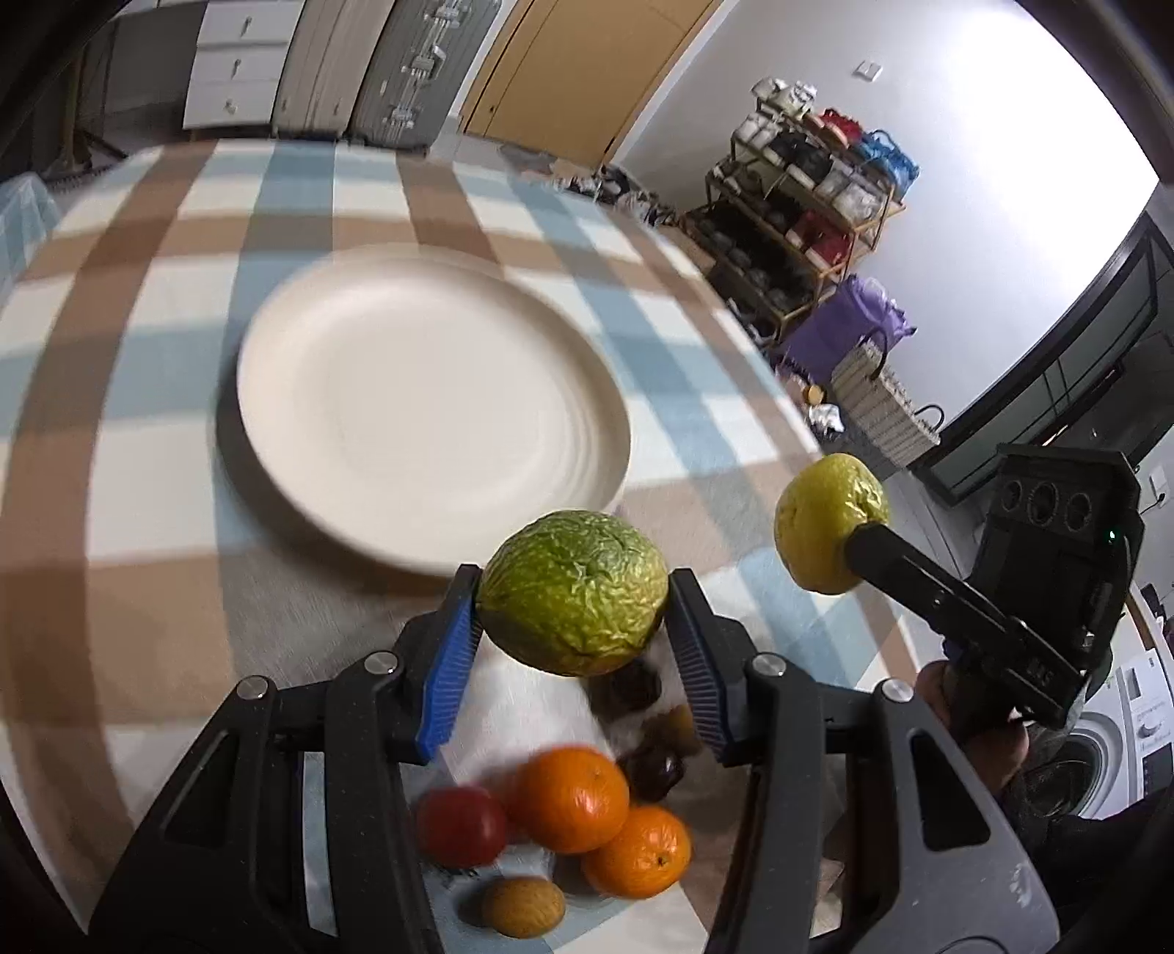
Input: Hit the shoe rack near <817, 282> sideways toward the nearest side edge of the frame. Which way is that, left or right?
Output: Right.
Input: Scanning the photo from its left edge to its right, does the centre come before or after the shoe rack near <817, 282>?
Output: Before.
